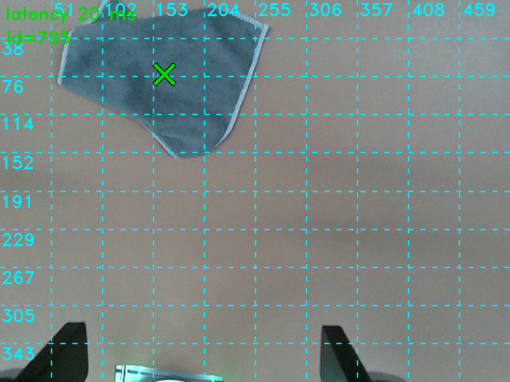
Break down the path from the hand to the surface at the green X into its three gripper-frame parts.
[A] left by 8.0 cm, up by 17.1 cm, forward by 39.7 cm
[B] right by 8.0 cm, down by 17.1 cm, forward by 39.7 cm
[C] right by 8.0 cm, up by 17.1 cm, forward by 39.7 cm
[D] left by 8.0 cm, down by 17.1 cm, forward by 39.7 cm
[A]
